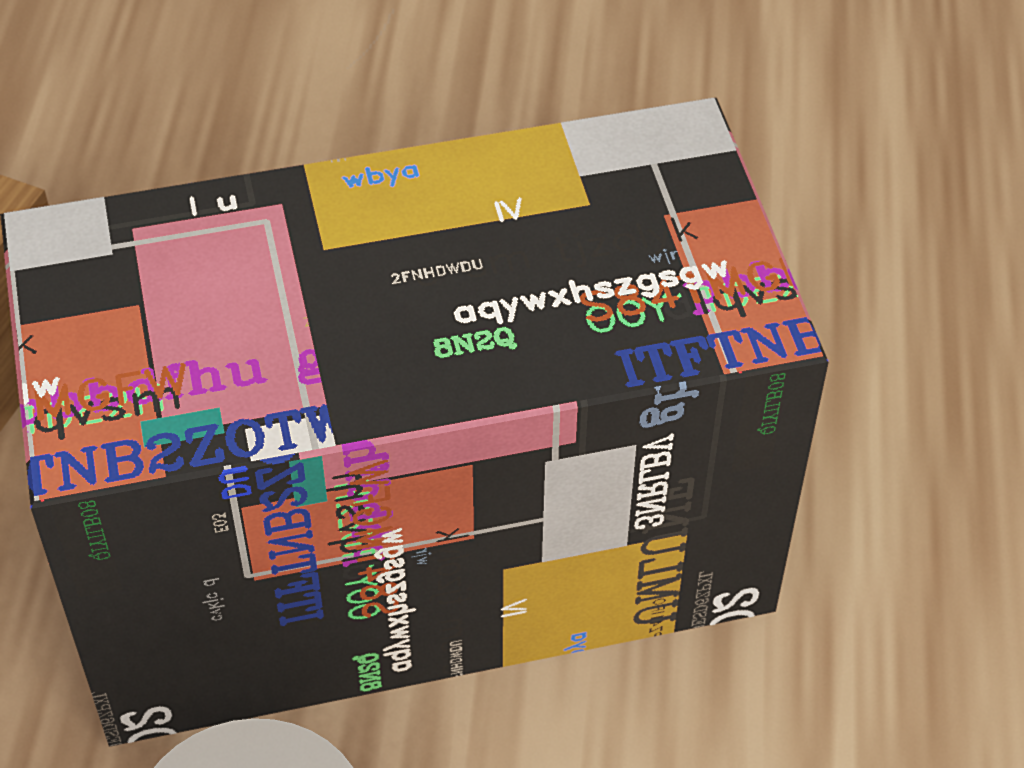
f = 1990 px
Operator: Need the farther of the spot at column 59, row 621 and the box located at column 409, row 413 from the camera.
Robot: The spot at column 59, row 621.
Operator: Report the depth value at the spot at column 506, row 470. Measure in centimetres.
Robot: 33.1 centimeters.
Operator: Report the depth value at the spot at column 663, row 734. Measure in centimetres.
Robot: 37.4 centimeters.
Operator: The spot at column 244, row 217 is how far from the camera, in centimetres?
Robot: 34.6 centimeters.
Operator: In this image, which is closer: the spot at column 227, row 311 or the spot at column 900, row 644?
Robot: The spot at column 227, row 311.
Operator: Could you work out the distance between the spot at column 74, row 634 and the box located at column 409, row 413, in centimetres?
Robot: 7.2 centimeters.
